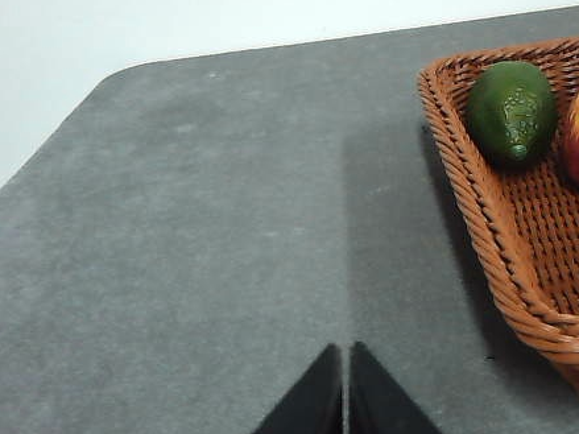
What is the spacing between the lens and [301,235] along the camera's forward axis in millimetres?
371

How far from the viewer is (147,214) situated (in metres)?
0.423

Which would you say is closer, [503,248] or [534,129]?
[503,248]

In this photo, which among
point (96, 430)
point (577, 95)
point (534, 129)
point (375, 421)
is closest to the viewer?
point (375, 421)

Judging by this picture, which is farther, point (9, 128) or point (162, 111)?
point (9, 128)

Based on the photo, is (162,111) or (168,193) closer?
(168,193)

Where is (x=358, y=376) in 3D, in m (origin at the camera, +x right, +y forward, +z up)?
(0.012, 0.106, -0.028)

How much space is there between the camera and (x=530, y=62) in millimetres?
403

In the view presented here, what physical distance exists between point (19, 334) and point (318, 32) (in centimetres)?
48.5

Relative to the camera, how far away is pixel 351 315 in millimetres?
302

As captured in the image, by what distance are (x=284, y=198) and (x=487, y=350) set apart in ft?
0.617

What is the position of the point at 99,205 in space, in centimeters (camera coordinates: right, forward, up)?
(-13.5, 44.6, 0.9)

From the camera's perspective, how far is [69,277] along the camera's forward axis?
0.375 metres

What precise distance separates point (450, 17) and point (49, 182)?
1.519 feet

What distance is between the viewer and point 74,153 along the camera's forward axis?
535 millimetres

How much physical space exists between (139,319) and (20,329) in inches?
2.61

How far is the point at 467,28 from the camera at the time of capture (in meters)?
0.659

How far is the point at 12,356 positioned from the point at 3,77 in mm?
523

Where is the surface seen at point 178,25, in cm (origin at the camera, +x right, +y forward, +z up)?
(-12.5, 70.0, 21.8)

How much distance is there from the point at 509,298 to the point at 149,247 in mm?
247

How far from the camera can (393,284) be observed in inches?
12.46

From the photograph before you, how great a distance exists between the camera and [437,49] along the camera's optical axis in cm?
62.0

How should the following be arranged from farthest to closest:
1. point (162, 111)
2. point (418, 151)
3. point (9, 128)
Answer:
point (9, 128) → point (162, 111) → point (418, 151)
